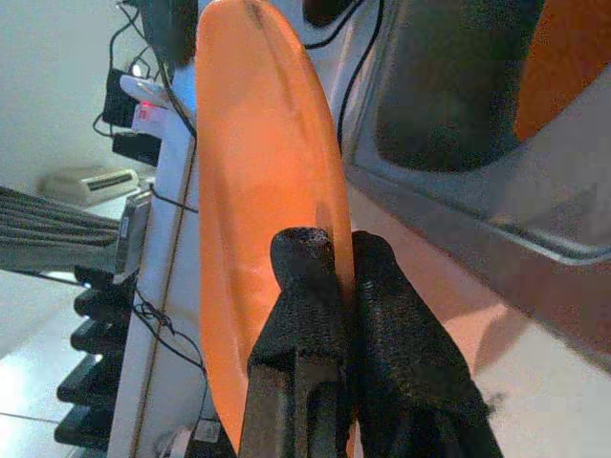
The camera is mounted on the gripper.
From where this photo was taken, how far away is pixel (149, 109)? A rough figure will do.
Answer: About 0.57 m.
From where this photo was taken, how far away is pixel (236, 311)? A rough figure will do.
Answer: About 0.22 m.
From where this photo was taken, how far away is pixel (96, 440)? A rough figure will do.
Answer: About 0.69 m.
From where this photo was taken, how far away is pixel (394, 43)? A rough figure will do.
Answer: About 0.43 m.
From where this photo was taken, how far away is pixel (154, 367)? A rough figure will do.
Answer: About 0.62 m.
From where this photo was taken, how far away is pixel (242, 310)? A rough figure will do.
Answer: About 0.22 m.
